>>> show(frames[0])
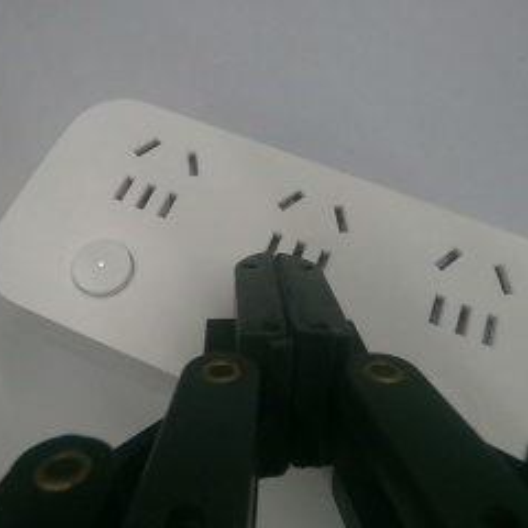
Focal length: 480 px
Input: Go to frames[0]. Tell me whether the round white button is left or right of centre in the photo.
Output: Left.
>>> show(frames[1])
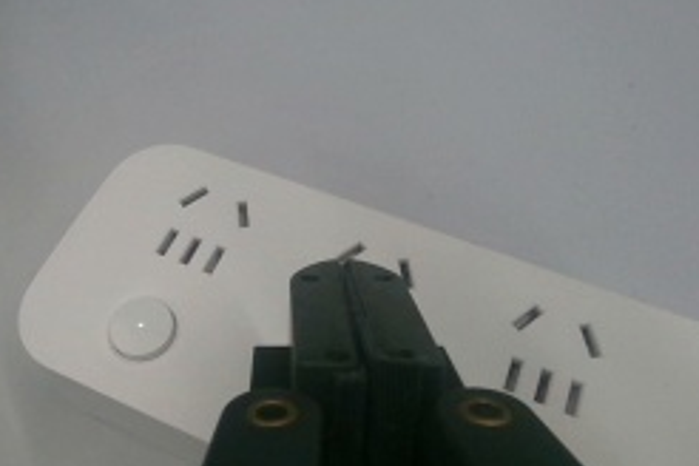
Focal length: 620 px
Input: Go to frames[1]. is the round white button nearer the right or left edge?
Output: Left.
